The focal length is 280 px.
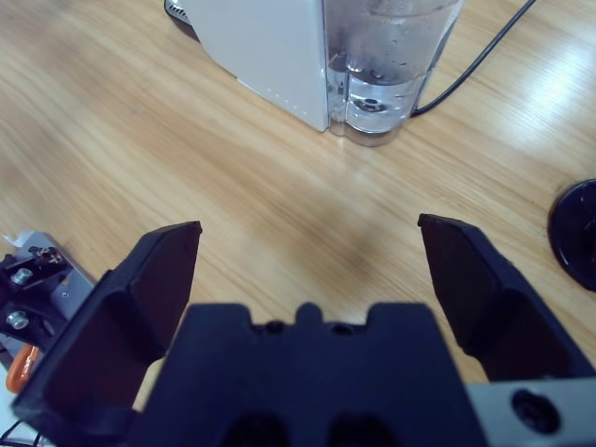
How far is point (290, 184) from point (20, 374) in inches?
12.83

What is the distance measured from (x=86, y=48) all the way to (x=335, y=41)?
379mm

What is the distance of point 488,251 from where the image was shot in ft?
0.262

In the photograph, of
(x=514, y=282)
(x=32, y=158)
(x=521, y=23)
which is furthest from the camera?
(x=32, y=158)

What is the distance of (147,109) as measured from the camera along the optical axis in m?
0.345

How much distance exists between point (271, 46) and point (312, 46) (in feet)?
0.172

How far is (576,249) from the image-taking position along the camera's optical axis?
0.235 meters

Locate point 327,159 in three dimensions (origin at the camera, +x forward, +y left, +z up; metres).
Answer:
(0.297, -0.031, 0.067)

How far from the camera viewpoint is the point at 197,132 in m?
0.327

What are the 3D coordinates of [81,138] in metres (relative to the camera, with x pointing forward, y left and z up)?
(0.347, 0.259, 0.102)

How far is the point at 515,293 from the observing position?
6.7 centimetres

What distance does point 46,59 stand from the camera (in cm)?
39.2

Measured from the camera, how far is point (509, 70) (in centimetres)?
29.8

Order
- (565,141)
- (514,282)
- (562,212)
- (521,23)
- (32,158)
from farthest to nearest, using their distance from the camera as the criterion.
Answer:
(32,158) > (521,23) > (565,141) > (562,212) > (514,282)

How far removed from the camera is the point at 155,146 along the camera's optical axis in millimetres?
330

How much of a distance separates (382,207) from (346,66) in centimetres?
12.9

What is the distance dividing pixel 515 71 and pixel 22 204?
57.8 centimetres

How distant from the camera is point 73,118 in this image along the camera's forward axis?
0.357 meters

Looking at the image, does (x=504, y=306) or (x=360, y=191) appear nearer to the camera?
(x=504, y=306)

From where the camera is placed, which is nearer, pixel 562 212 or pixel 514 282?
pixel 514 282

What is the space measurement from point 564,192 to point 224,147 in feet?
1.133

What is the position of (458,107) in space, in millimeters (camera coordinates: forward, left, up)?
(294, -169, 122)

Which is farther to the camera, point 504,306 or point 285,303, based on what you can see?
point 285,303
